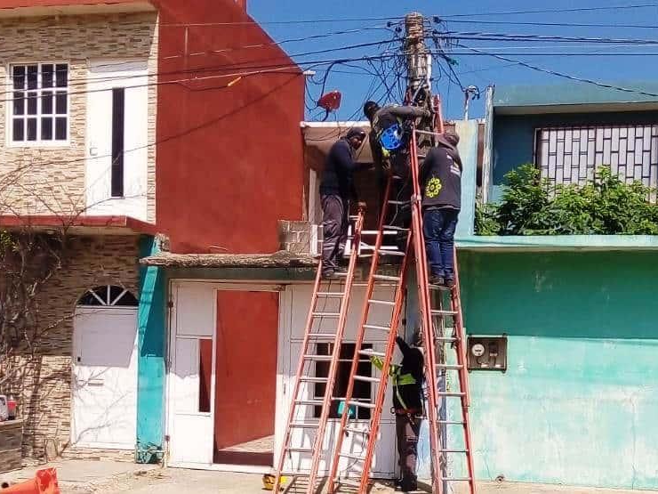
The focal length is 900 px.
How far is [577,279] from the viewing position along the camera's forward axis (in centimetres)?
1072

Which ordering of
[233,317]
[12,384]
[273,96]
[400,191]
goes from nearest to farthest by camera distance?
[400,191], [12,384], [233,317], [273,96]

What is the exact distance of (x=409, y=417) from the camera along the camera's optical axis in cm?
1006

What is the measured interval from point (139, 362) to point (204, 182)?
3157 millimetres

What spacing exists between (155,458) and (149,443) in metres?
0.21

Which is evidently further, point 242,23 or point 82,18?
point 242,23

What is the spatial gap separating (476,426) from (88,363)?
16.9 ft

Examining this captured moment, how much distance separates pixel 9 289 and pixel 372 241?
5.41m

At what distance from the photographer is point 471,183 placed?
11.2 metres

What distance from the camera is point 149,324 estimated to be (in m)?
11.7

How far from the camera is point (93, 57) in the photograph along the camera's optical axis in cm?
1206

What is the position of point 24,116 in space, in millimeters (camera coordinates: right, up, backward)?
(-4199, 1802, -12280)

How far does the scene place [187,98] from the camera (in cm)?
1292

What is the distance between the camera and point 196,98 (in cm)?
1327

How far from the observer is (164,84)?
39.9 feet

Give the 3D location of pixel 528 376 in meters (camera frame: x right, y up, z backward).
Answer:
(2.38, -1.55, -10.72)

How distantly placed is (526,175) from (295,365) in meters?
4.92

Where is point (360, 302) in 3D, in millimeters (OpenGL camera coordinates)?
(388, -679, -11047)

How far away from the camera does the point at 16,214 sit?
38.7 feet

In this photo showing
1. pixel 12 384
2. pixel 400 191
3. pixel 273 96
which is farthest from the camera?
pixel 273 96

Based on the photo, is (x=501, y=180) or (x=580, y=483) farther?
(x=501, y=180)

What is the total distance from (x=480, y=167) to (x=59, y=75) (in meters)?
7.02

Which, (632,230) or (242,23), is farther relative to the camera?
(242,23)
